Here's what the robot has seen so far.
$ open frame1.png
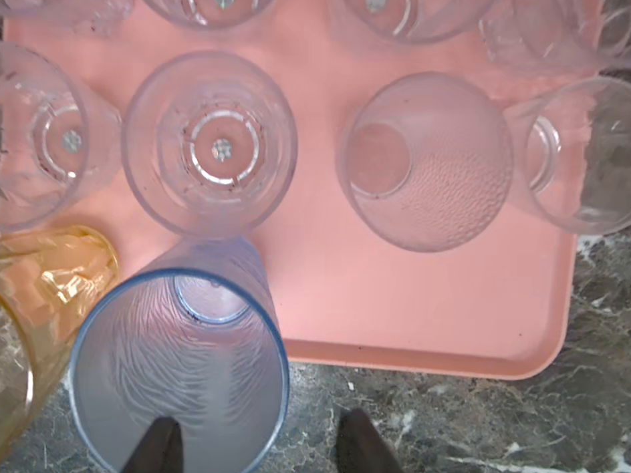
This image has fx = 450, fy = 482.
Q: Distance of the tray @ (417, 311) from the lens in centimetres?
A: approx. 32.7 centimetres
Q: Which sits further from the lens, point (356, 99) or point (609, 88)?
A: point (356, 99)
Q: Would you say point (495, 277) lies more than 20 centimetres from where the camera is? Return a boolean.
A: true
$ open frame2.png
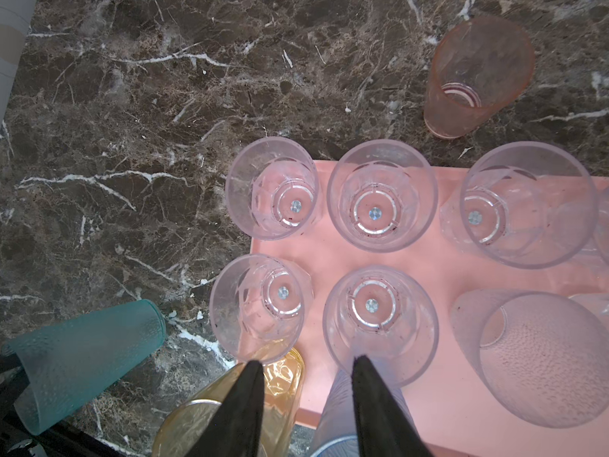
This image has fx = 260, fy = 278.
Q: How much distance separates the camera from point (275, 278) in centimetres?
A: approx. 30.2 centimetres
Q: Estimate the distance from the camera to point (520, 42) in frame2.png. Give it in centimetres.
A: approx. 19.9 centimetres
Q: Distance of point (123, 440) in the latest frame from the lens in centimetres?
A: approx. 33.8 centimetres
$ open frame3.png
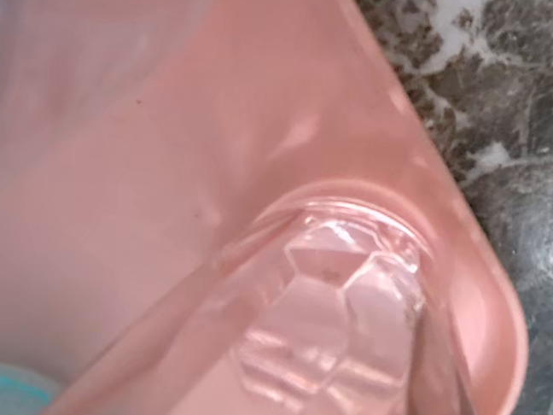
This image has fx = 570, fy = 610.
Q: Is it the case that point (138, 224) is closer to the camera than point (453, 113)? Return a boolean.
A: false
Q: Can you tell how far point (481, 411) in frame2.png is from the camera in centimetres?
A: approx. 24.7 centimetres
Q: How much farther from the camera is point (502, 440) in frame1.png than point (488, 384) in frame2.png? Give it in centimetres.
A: 18.7 centimetres
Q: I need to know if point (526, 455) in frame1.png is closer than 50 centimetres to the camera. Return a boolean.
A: true
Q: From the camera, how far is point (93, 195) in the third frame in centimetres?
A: approx. 15.3 centimetres
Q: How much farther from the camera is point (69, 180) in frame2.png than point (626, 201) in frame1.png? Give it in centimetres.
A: 13.7 centimetres
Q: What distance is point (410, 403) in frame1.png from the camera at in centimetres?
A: approx. 34.1 centimetres
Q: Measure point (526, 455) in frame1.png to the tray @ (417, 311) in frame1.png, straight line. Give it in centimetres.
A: approx. 12.7 centimetres
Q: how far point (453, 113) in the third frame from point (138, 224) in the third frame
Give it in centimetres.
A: approx. 7.6 centimetres
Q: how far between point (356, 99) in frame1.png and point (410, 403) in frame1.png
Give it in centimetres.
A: approx. 20.2 centimetres
